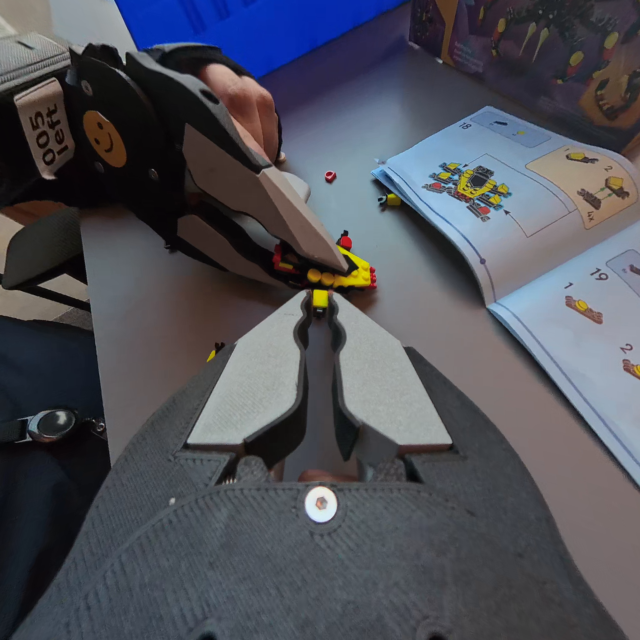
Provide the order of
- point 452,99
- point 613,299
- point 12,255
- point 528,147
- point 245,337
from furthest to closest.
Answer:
1. point 12,255
2. point 452,99
3. point 528,147
4. point 613,299
5. point 245,337

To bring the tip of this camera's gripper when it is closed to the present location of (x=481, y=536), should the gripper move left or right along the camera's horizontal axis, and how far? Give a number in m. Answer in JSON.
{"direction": "right", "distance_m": 0.028}

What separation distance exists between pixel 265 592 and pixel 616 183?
0.233m

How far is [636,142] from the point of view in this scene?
163 millimetres

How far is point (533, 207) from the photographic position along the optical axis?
15.1 cm

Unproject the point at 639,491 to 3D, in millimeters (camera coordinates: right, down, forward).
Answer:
(144, 77, 121)

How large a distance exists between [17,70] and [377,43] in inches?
10.89

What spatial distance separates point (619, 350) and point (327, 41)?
0.351m

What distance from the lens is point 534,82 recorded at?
180 mm

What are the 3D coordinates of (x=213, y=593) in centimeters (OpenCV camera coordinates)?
(-1.6, 4.0, 4.0)

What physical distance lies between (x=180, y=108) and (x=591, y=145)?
22.8cm

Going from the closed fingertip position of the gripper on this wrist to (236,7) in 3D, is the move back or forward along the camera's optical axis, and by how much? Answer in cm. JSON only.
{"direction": "forward", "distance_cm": 6.8}

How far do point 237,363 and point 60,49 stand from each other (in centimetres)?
18.3

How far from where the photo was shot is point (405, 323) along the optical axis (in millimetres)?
167

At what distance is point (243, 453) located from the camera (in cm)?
6.3

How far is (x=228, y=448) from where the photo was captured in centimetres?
6.3

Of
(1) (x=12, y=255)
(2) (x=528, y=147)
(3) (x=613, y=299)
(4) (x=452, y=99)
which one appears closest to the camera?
(3) (x=613, y=299)

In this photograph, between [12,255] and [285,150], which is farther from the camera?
[12,255]

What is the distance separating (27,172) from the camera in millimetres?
126

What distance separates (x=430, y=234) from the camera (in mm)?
182

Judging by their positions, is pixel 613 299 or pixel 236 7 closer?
pixel 613 299

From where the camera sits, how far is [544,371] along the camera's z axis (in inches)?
5.65

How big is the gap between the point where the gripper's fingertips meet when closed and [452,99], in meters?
0.202

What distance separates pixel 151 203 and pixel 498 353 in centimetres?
22.1

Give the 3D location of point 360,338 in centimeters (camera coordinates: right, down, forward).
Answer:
(1.5, 0.7, 9.9)

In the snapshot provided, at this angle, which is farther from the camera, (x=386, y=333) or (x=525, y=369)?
(x=525, y=369)

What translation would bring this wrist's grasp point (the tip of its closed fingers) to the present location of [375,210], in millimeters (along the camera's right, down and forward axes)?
(41, -67, 45)
